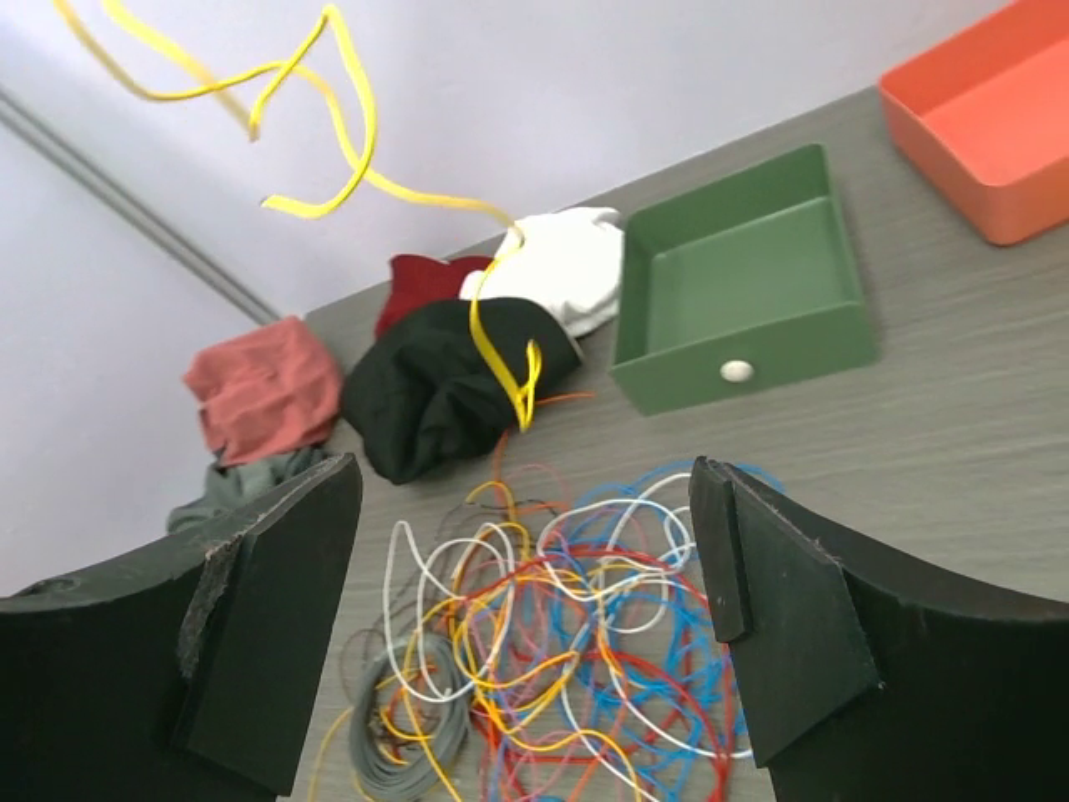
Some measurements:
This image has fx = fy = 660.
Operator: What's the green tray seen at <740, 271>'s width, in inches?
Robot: Looks like 7.5 inches.
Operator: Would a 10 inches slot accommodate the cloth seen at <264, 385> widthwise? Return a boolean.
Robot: True
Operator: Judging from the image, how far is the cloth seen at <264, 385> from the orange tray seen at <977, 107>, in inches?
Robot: Roughly 30.4 inches in a straight line.
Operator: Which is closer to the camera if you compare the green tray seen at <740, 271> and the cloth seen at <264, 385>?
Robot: The green tray is the nearer one.
